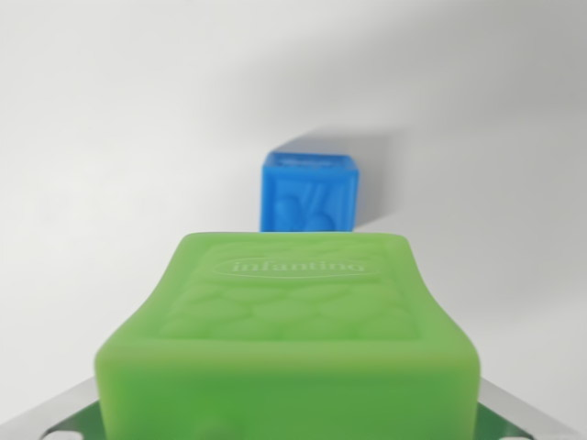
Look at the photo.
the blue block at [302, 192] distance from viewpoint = 10.1 inches.
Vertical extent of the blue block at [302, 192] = 2.0 inches.
